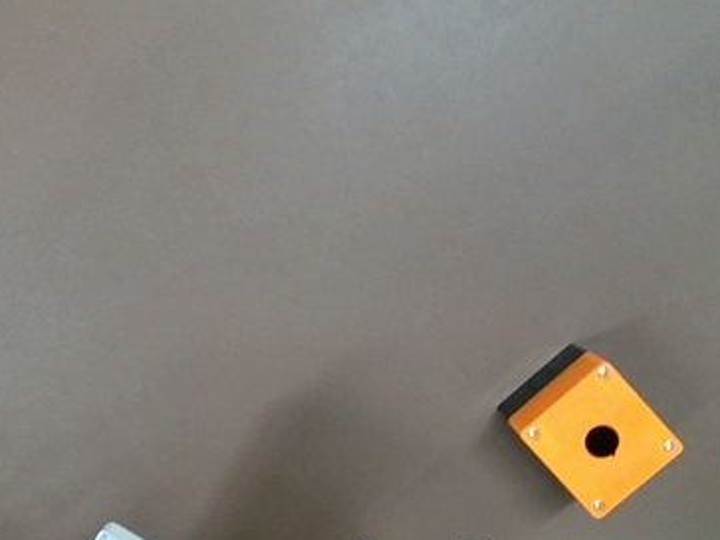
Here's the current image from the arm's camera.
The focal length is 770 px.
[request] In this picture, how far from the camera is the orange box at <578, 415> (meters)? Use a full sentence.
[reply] The distance between the lens and the orange box at <578, 415> is 0.482 m.
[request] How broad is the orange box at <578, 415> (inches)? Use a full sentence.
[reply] The breadth of the orange box at <578, 415> is about 3.7 in.
